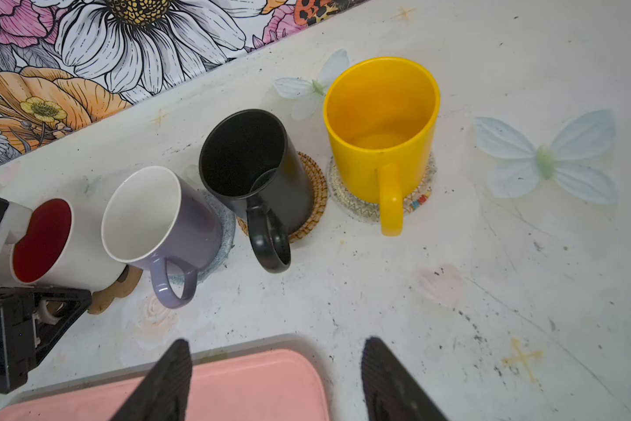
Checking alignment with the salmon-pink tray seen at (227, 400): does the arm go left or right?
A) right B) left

B

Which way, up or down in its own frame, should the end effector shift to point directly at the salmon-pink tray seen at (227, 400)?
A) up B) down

B

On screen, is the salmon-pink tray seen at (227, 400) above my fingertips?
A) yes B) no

B

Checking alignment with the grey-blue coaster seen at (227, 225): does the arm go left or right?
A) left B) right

A

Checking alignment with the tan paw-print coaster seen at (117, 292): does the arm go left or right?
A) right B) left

B

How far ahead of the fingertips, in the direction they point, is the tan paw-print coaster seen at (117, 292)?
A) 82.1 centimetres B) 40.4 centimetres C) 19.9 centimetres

C

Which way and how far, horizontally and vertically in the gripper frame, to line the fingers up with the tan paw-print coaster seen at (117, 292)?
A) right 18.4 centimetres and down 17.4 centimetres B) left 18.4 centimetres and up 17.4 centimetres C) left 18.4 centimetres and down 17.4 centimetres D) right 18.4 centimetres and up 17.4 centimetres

C

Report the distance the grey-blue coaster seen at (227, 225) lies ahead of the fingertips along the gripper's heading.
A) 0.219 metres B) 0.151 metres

A

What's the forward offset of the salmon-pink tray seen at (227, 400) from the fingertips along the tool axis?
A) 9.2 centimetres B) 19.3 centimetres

A

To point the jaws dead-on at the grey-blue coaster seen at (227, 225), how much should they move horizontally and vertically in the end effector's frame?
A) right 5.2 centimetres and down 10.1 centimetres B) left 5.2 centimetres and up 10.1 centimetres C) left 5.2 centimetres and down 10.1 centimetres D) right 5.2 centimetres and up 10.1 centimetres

C

